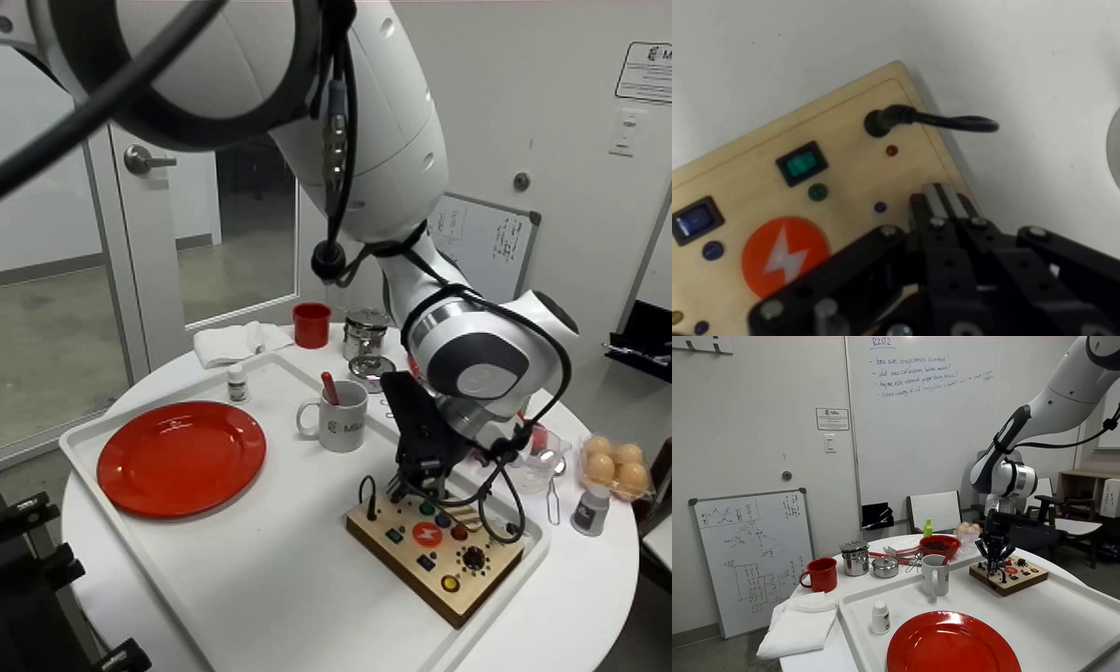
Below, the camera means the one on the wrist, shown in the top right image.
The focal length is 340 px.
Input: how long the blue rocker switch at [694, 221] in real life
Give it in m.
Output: 0.022 m
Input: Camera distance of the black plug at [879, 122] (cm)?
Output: 16.1 cm
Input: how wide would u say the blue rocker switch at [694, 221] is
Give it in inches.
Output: 0.6 in
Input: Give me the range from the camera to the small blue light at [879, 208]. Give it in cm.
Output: 16.6 cm
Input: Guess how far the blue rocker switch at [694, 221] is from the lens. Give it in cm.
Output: 15.2 cm
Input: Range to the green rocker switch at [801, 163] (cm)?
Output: 16.1 cm
